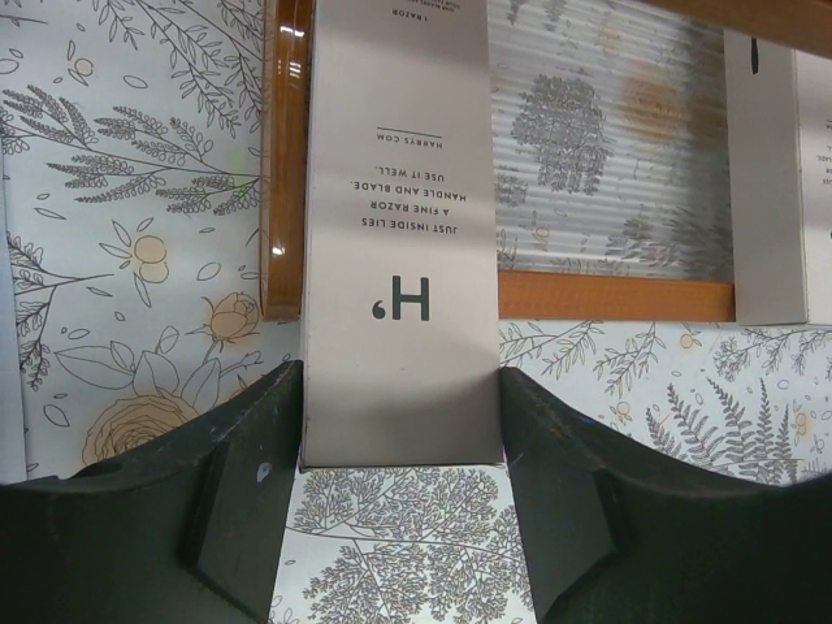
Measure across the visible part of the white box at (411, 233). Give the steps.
Actual size ≈ 5.4 cm
Endpoints: (307, 233), (494, 233)
Size in the image = 494 - 307 = 187 px
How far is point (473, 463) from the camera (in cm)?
13.6
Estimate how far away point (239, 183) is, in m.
0.196
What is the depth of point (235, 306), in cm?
19.4
